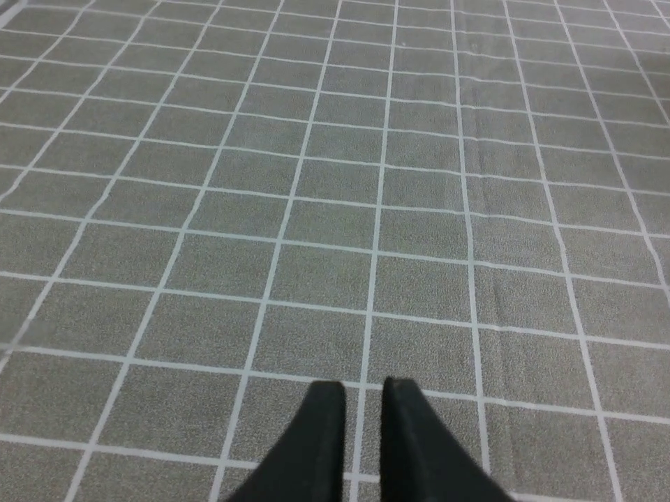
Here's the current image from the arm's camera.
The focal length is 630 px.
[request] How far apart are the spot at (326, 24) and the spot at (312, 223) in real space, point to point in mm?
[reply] 253 millimetres
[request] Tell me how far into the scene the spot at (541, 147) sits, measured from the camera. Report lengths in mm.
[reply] 403 millimetres
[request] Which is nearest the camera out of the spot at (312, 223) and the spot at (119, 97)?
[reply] the spot at (312, 223)
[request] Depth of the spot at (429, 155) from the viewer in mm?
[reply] 389 millimetres
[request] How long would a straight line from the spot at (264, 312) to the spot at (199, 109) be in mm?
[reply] 183 millimetres
